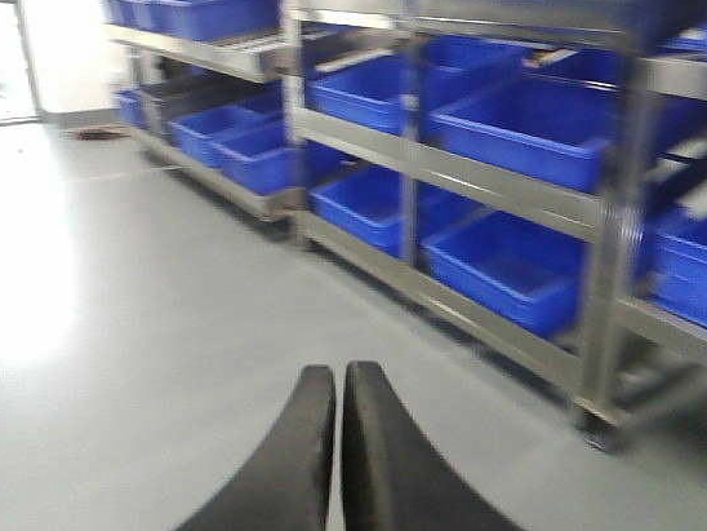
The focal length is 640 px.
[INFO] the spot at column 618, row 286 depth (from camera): 1.25 metres
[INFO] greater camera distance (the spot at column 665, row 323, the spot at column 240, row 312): the spot at column 240, row 312
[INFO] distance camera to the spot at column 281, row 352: 1.76 metres
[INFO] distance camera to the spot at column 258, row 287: 2.11 metres
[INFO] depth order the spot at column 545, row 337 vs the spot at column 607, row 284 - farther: the spot at column 545, row 337
